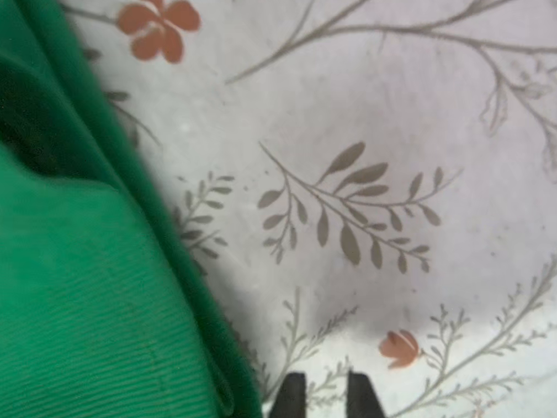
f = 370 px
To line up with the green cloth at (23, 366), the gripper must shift left.
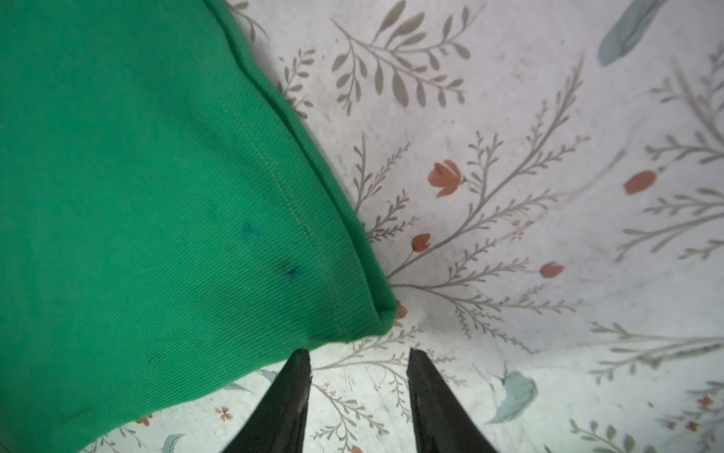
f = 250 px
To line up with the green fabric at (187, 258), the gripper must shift left.
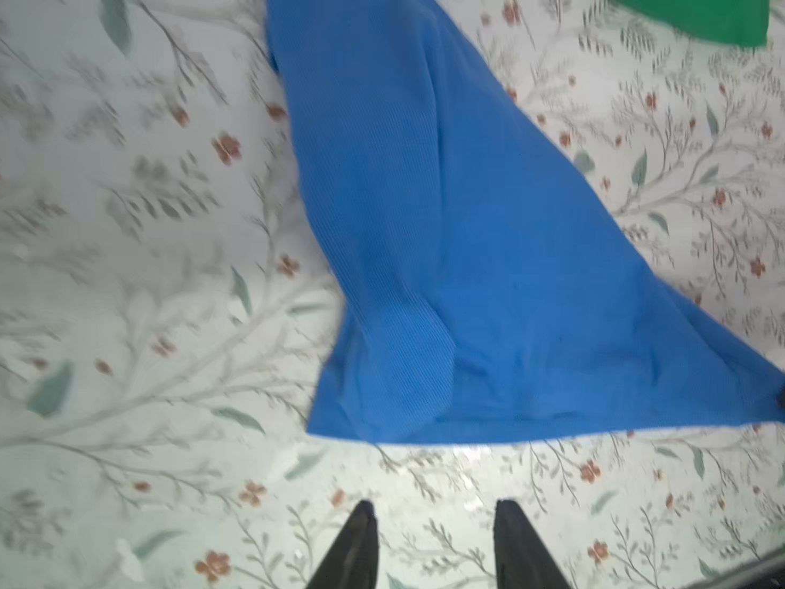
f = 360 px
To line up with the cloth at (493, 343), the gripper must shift right.
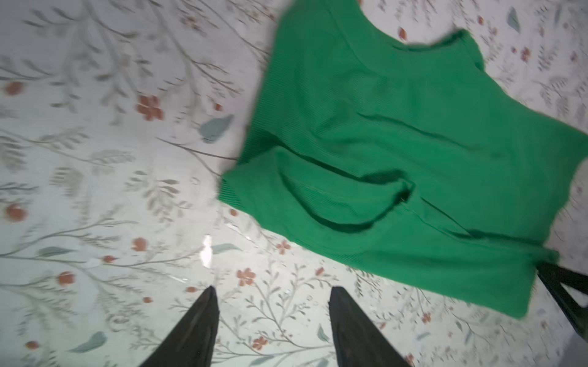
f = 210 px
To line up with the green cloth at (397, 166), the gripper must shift right.
